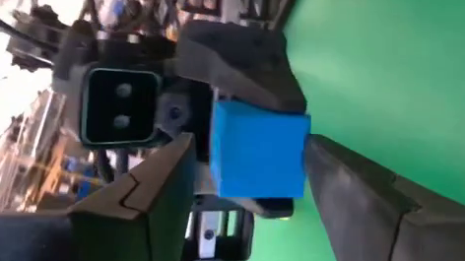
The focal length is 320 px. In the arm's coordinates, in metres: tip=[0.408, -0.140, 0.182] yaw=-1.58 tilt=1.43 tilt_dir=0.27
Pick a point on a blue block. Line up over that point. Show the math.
Blue block: at (258, 135)
Where the gripper would land: (256, 149)
Gap right in the image ≈ 0.006 m
Gap up in the image ≈ 0.001 m
Image right, in the arm's axes = (cos(yaw), sin(yaw)) = (cos(-1.58), sin(-1.58)) = (-0.009, -1.000)
Image up, in the arm's axes = (-sin(yaw), cos(yaw)) = (1.000, -0.009)
Move = gap right × image right + gap up × image up = 0.006 × (-0.009, -1.000) + 0.001 × (1.000, -0.009) = (0.001, -0.006) m
Goal = tip + move = (0.408, -0.140) + (0.001, -0.006) = (0.409, -0.146) m
Distance to move = √(0.001² + (-0.006)²) = 0.006 m
Lined up to begin with (within 0.02 m)? 0.006 < 0.02, so yes
